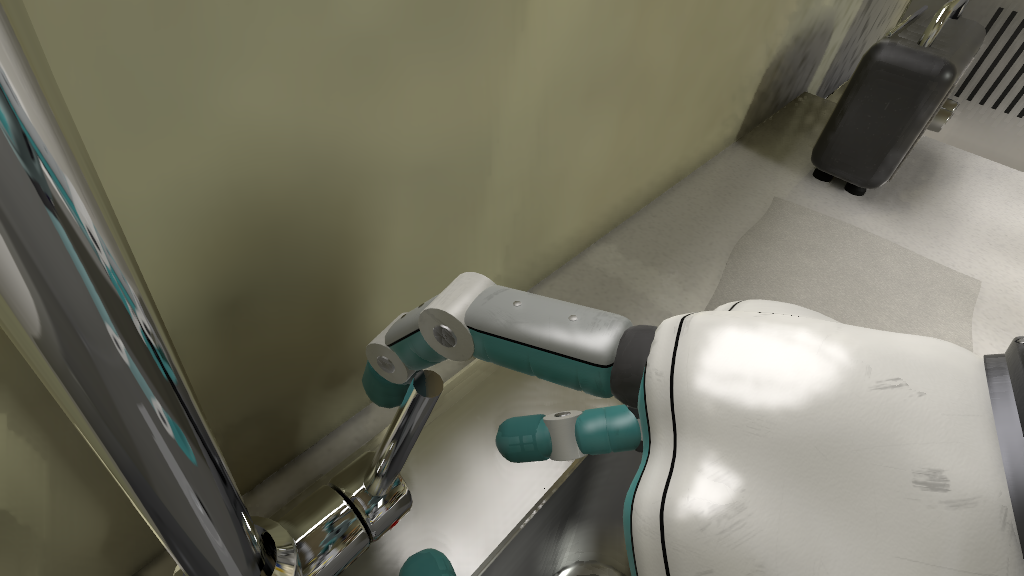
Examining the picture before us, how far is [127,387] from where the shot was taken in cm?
10.9

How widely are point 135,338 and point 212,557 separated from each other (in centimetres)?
9.1

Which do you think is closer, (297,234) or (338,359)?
(297,234)

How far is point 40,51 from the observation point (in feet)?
0.251

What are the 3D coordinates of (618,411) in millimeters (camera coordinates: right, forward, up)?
(41, 211, -48)

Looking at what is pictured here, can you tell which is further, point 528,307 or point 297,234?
point 297,234

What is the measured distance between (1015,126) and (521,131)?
2.786ft

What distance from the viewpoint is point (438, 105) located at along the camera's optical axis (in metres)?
0.252

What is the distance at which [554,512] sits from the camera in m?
0.341

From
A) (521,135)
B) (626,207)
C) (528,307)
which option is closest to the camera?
(528,307)

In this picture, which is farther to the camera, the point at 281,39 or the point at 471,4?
the point at 471,4

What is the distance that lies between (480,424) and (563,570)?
19.0 centimetres

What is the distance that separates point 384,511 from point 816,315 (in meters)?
0.186

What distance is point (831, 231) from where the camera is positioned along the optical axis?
1.834 feet

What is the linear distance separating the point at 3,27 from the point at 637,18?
0.343 m

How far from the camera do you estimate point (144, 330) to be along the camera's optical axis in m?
0.107

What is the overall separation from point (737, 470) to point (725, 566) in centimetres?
1.6

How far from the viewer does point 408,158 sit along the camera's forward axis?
10.04 inches

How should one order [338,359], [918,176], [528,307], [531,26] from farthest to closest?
1. [918,176]
2. [338,359]
3. [531,26]
4. [528,307]

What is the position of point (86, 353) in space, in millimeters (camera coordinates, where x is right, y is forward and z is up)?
(-77, 99, -12)

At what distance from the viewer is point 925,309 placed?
0.483m

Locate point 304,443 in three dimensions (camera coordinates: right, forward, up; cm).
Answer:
(-11.8, 31.2, -8.9)

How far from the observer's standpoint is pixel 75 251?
8.8 centimetres
